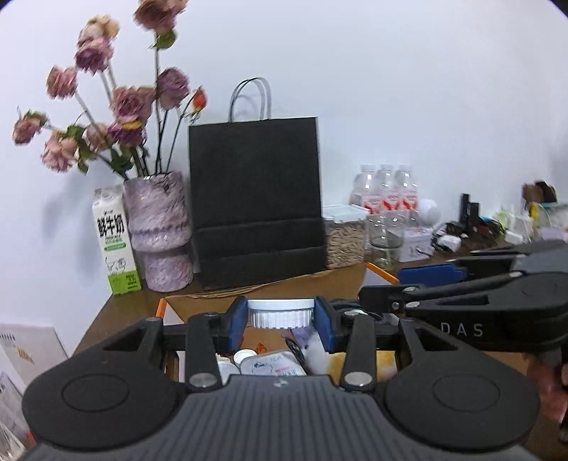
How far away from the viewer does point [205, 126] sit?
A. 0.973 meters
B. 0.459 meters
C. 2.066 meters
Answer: B
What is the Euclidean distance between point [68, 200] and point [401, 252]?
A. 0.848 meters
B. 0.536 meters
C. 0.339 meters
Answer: A
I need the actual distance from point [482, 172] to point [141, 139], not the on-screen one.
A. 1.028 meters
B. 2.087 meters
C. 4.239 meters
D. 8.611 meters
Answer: A
